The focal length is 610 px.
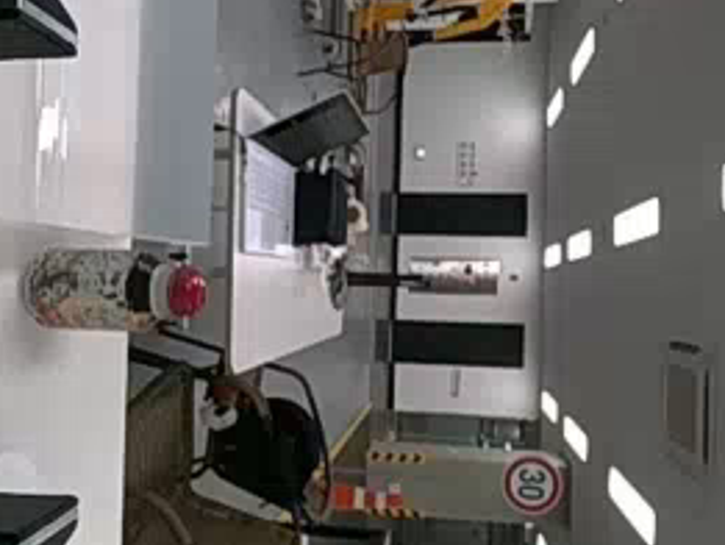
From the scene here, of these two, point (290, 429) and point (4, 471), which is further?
point (290, 429)

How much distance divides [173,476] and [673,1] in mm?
4376

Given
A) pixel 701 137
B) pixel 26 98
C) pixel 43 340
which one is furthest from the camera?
pixel 701 137

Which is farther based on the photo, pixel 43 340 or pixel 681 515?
pixel 681 515

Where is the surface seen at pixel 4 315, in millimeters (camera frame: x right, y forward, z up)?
(-265, 445, -32)

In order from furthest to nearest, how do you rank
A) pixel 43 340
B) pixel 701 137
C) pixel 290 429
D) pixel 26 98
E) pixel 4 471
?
pixel 701 137, pixel 290 429, pixel 43 340, pixel 26 98, pixel 4 471

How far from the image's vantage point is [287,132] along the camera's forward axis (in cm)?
131.8

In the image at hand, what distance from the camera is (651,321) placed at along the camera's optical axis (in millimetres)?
4336

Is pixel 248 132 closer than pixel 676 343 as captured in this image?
Yes

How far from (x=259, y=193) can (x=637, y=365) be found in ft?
13.33

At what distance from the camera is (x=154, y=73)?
0.62 metres

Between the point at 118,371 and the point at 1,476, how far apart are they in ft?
1.37

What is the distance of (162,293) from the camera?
0.46 m

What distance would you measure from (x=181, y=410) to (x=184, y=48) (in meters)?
1.20

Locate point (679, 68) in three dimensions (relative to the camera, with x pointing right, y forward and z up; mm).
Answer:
(2104, 3969, 1358)

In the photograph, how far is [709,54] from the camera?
3.57m

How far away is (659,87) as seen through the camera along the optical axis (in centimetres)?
431.0

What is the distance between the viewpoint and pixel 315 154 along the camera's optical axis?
1.55 meters

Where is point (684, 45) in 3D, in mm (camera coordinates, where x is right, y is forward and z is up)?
(2114, 3918, 1488)

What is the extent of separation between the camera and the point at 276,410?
1773 millimetres

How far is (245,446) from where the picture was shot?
1.77m

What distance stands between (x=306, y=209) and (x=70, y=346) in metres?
1.10

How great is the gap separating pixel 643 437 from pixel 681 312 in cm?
115.4
